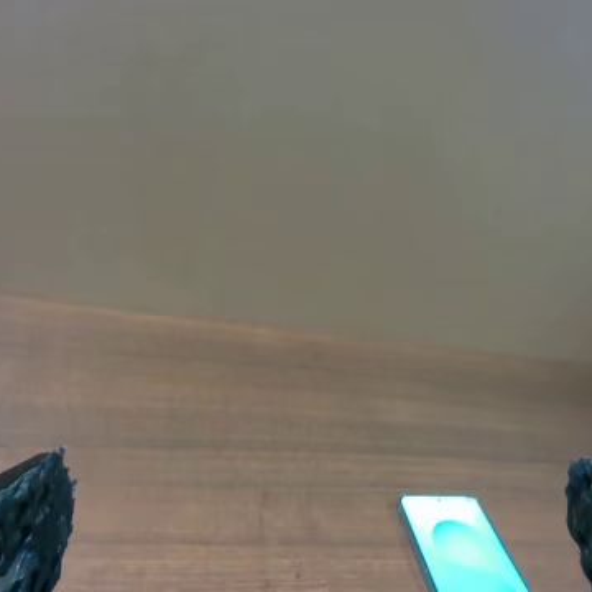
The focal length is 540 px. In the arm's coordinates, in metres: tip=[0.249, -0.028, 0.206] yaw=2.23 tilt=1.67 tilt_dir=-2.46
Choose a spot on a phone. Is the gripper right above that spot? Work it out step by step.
Phone: at (467, 561)
Where the gripper would land: below the image
Offset right in the image ≈ 0.147 m
Offset up in the image ≈ 0.209 m
Image right, in the arm's axes = (cos(yaw), sin(yaw)) = (cos(2.23), sin(2.23)) = (-0.612, 0.790)
Image up, in the arm's axes = (-sin(yaw), cos(yaw)) = (-0.790, -0.612)
Move = offset right · image right + offset up · image up = 0.147 · (-0.612, 0.790) + 0.209 · (-0.790, -0.612) = (-0.255, -0.012) m
Target = tip + move = (0.249, -0.028) + (-0.255, -0.012) = (-0.006, -0.040) m
Length of the move = √((-0.255)² + (-0.012)²) = 0.255 m
Lined up (within 0.02 m)? 0.255 ≥ 0.02, so no
